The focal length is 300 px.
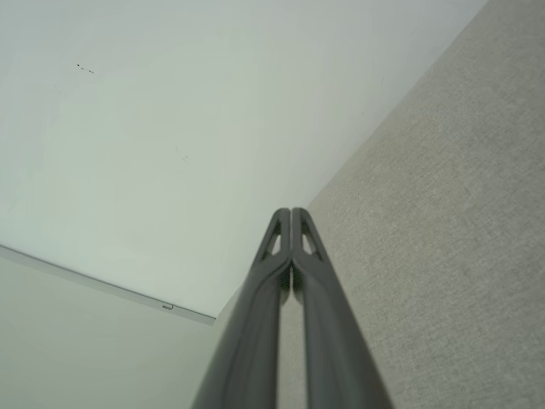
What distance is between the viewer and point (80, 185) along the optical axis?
806 mm

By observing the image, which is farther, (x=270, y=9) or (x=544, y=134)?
(x=270, y=9)

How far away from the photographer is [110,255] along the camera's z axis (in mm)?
976

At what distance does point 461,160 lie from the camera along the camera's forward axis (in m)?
0.23

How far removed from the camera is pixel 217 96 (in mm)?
612

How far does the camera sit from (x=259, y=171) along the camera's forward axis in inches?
27.97

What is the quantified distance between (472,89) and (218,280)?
0.90 metres

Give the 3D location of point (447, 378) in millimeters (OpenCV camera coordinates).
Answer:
(108, 108, 172)

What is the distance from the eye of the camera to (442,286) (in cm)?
19.9

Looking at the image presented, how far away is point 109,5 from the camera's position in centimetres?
53.6

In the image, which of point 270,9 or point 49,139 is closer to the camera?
point 270,9

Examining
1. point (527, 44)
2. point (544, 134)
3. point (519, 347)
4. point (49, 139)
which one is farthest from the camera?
point (49, 139)

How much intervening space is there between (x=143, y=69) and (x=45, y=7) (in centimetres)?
20.6

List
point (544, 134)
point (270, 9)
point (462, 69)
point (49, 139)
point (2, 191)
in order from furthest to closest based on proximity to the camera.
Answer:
point (2, 191) → point (49, 139) → point (270, 9) → point (462, 69) → point (544, 134)

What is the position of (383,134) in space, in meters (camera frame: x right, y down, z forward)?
(0.150, -0.095, 0.383)

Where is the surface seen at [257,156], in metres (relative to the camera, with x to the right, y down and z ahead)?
(-0.036, -0.114, 0.685)

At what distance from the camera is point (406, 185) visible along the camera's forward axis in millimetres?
281

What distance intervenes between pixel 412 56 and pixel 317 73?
0.576 ft

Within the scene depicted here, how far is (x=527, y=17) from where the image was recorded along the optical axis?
9.21 inches

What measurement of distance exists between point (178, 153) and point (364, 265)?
1.828 ft

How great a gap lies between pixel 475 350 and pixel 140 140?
728mm

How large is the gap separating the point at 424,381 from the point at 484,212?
121 mm
